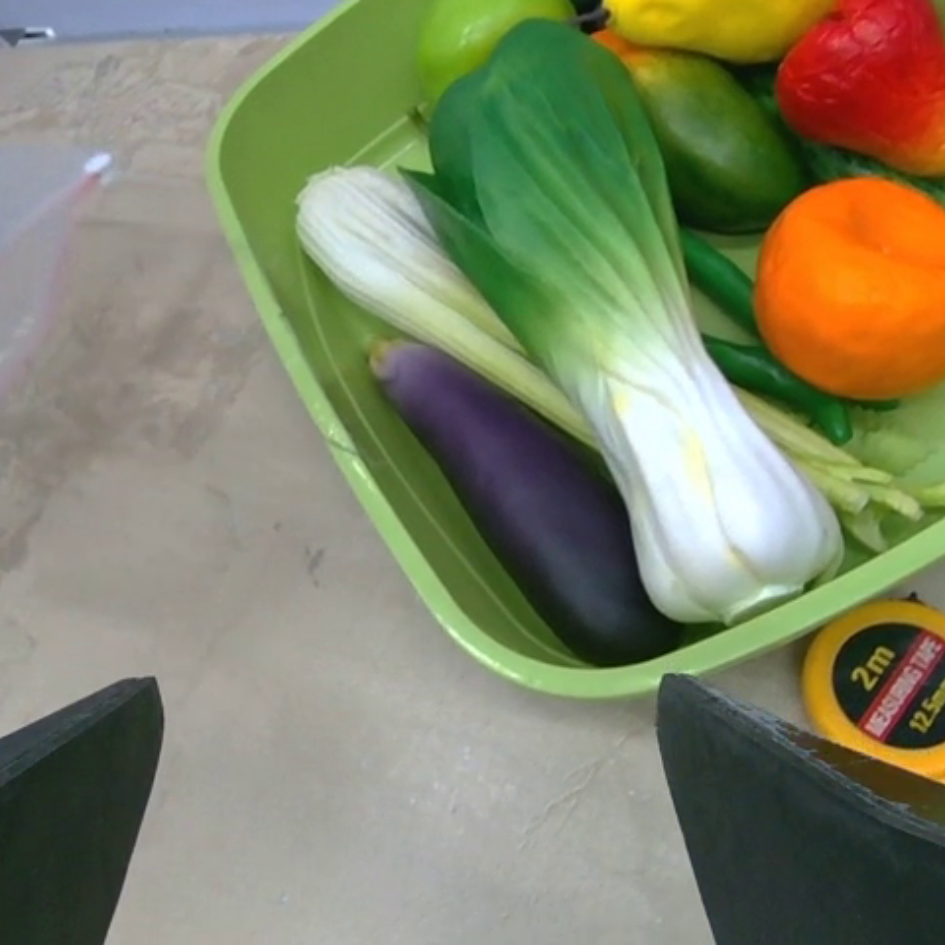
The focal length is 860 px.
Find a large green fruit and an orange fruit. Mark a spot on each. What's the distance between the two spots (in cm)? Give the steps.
Large green fruit: at (449, 48), depth ≈ 39.4 cm
Orange fruit: at (877, 274), depth ≈ 26.9 cm
Gap across the image ≈ 18.8 cm
Depth gap = 39.4 - 26.9 = 12.5 cm
Distance = √(gap across the image² + depth gap²) = √(18.8² + 12.5²) = 22.6 cm
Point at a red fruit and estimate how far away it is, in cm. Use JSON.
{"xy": [871, 93], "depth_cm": 30.1}
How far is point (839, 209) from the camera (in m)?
0.29
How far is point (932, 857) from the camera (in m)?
0.07
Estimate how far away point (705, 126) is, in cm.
33.9
